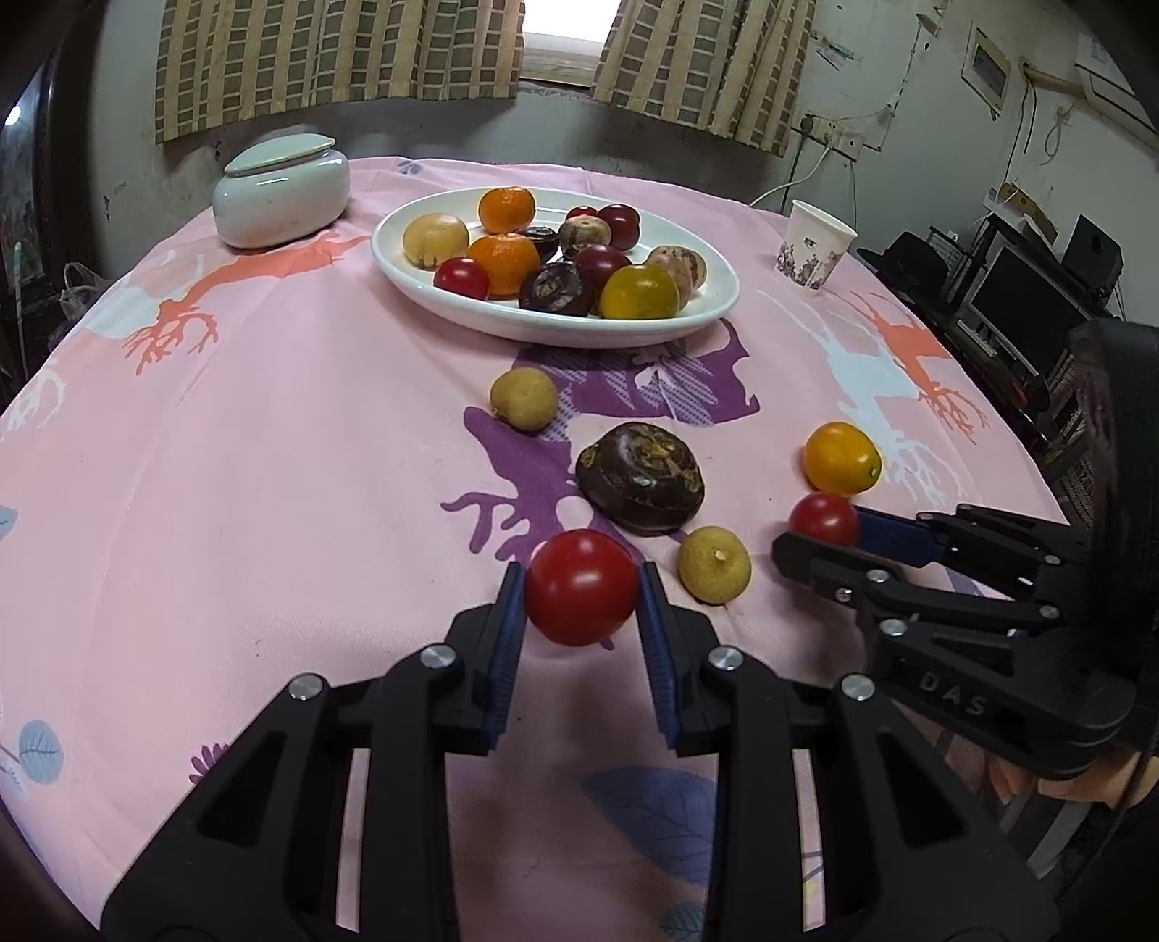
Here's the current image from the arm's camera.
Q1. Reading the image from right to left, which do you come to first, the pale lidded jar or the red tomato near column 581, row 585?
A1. The red tomato.

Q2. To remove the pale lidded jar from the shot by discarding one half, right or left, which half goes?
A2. Left.

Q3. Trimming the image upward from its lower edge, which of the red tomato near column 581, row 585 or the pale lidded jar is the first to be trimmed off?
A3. The red tomato.

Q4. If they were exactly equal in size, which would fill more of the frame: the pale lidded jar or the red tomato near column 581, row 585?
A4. The red tomato.

